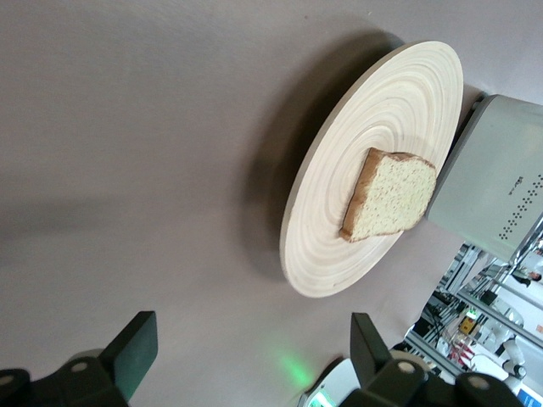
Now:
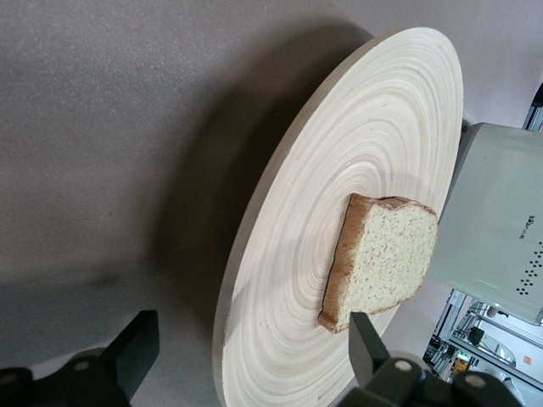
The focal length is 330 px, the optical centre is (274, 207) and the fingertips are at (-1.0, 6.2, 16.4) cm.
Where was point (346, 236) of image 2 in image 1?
[364, 176]
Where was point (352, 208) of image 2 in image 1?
[370, 157]
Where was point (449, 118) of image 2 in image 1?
[451, 96]
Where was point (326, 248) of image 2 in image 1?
[349, 183]
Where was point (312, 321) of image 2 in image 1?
[335, 233]
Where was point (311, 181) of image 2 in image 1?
[344, 138]
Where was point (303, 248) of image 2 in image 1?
[333, 181]
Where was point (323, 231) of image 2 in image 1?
[348, 172]
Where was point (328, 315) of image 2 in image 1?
[346, 230]
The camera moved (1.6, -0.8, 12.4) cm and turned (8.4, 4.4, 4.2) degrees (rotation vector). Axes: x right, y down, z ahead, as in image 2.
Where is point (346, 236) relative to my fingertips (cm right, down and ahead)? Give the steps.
In image 1: (364, 176)
Lens distortion: small
Corrected for the turn = (364, 176) rotated by (-8.4, -4.4, -4.2) degrees = (336, 219)
Disparity in y = 219 - 236 = -17 px
Pixels from centre = 219 - 207 = 12 px
Depth = (focal length × move down - pixels from centre × move ahead) / disparity = (330 × (-0.8) - 12 × 12.4) / (-17) = (-264 - 148.8) / (-17) = -412.8 / (-17) = 24.3 cm
Right of the camera = (x - centre x) × depth / focal length = (346 - 274) × 24.3 / 330 = 5.3 cm
Down from the camera = (y - centre y) × depth / focal length = (236 - 207) × 24.3 / 330 = 2.1 cm
From the fingertips = (right, down, depth) - fingertips = (5.3, 2.1, 24.3) - (-1.0, 6.2, 16.4) = (6.3, -4.1, 7.9) cm
Between the fingers? no
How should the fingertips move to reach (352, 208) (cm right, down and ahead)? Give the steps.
In image 1: (370, 157)
Lens distortion: small
Corrected for the turn = (370, 157) rotated by (-8.4, -4.4, -4.2) degrees = (340, 200)
Disparity in x = 340 - 352 = -12 px
Pixels from centre = 340 - 274 = 66 px
Depth = (focal length × move right - pixels from centre × move ahead) / disparity = (330 × 1.6 - 66 × 12.4) / (-12) = (528 - 818.4) / (-12) = -290.4 / (-12) = 24.2 cm
Right of the camera = (x - centre x) × depth / focal length = (352 - 274) × 24.2 / 330 = 5.7 cm
Down from the camera = (y - centre y) × depth / focal length = (208 - 207) × 24.2 / 330 = 0.1 cm
From the fingertips = (right, down, depth) - fingertips = (5.7, 0.1, 24.2) - (-1.0, 6.2, 16.4) = (6.7, -6.1, 7.8) cm
Between the fingers? no
